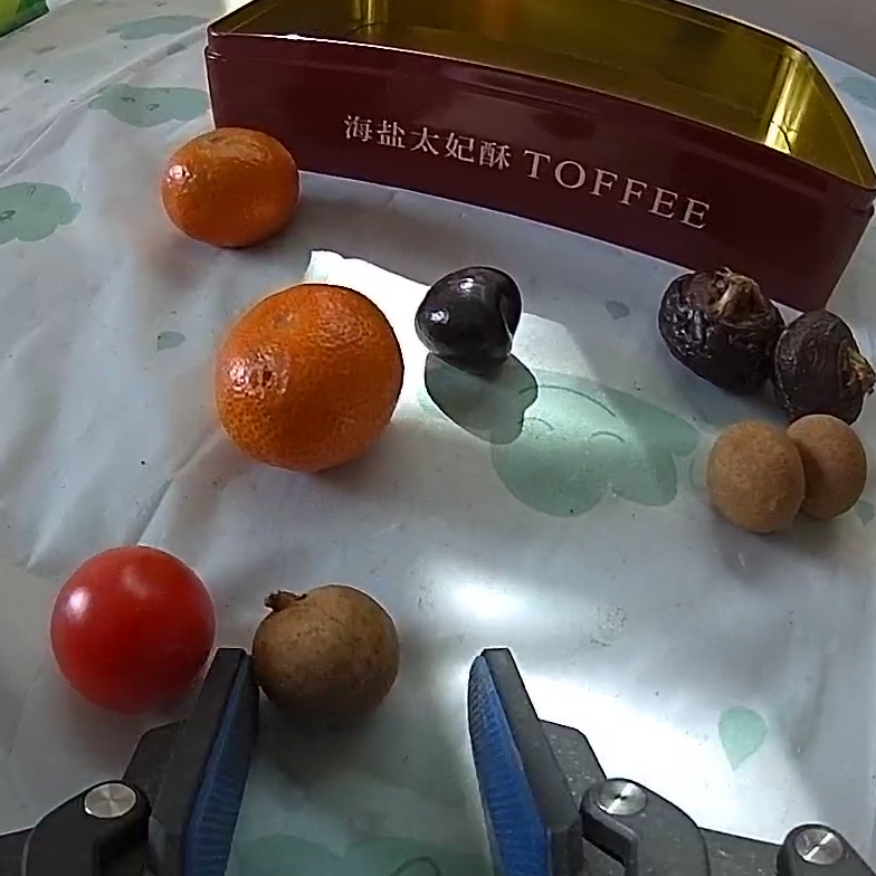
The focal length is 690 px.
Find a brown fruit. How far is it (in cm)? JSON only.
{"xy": [323, 650], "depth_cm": 10.7}
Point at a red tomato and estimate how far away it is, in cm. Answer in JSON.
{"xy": [131, 630], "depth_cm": 11.0}
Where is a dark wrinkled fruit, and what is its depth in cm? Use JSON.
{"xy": [721, 327], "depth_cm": 15.6}
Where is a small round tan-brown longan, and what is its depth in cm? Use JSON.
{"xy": [752, 468], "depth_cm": 13.3}
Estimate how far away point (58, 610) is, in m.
0.113
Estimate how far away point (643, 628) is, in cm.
13.3
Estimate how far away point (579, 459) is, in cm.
15.6
